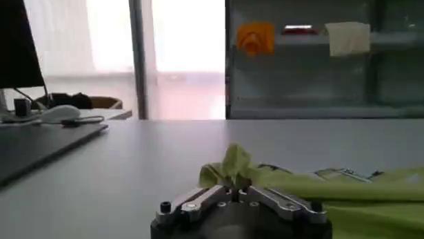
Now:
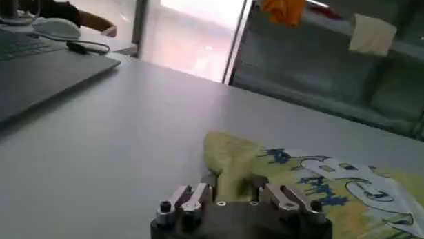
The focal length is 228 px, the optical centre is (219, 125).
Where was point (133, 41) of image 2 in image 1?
[139, 107]
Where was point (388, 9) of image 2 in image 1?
[358, 11]
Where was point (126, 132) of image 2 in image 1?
[96, 176]
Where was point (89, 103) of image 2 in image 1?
[70, 162]
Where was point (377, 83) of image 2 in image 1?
[377, 78]
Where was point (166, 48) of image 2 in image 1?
[169, 106]
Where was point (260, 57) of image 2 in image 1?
[255, 88]
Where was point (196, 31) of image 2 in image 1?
[192, 84]
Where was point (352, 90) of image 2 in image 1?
[355, 92]
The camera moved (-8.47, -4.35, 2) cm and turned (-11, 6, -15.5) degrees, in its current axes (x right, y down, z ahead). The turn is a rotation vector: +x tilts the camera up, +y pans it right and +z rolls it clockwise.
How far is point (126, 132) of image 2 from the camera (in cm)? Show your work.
In image 1: (96, 176)
Lens distortion: small
Corrected for the turn = (96, 176) rotated by (11, -6, 15.5) degrees = (61, 94)
Disparity in x = 61 - 126 = -65 px
Pixels from centre = 61 - 219 = -158 px
Depth = (focal length * move right - pixels from centre * move ahead) / disparity = (228 * (-8.47) - (-158) * 2) / (-65) = (-1931.16 - (-316)) / (-65) = -1615.16 / (-65) = 24.8 cm
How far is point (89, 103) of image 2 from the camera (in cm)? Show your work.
In image 1: (70, 162)
Lens distortion: small
Corrected for the turn = (70, 162) rotated by (11, -6, 15.5) degrees = (34, 72)
Disparity in x = 34 - 89 = -55 px
Pixels from centre = 34 - 219 = -185 px
Depth = (focal length * move right - pixels from centre * move ahead) / disparity = (228 * (-8.47) - (-185) * 2) / (-55) = (-1931.16 - (-370)) / (-55) = -1561.16 / (-55) = 28.4 cm
